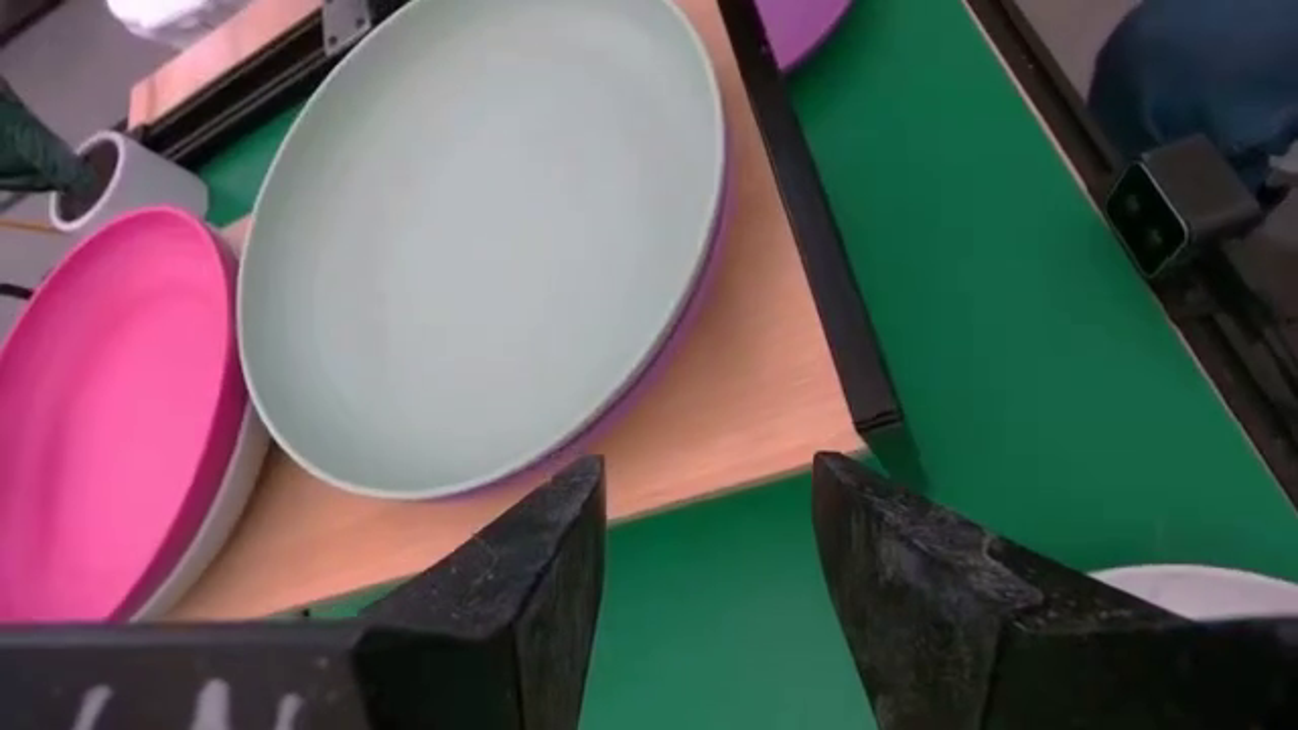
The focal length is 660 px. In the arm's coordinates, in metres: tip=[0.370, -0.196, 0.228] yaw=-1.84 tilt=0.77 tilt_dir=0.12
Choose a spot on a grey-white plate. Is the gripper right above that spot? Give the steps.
Grey-white plate: at (489, 203)
Where the gripper would land: (847, 569)
Error right in the picture ≈ -0.111 m
Error up in the picture ≈ 0.133 m
Picture right, in the arm's axes = (cos(yaw), sin(yaw)) = (cos(-1.84), sin(-1.84)) = (-0.266, -0.964)
Picture up, in the arm's axes = (-sin(yaw), cos(yaw)) = (0.964, -0.266)
Move = error right × picture right + error up × picture up = -0.111 × (-0.266, -0.964) + 0.133 × (0.964, -0.266) = (0.158, 0.072) m
New position = tip + move = (0.370, -0.196) + (0.158, 0.072) = (0.528, -0.124) m
Length of the move = √(0.158² + 0.072²) = 0.174 m
Lined up (within 0.02 m)? 0.174 ≥ 0.02, so no
